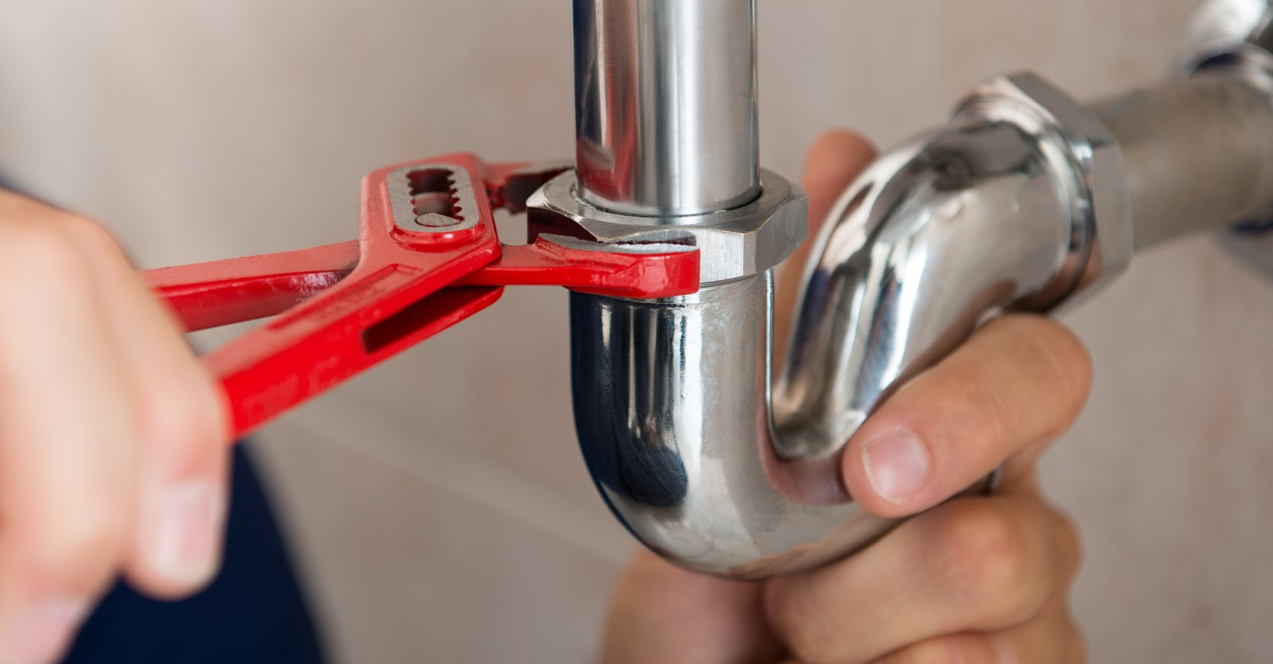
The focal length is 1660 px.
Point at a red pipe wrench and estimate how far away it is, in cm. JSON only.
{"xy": [395, 278], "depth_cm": 25.2}
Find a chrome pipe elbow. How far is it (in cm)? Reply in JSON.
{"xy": [847, 331], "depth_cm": 33.2}
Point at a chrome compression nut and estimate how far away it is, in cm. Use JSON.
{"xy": [709, 230], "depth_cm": 27.0}
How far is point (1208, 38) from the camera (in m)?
0.401
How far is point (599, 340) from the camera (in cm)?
29.0
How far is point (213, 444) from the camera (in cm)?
20.8
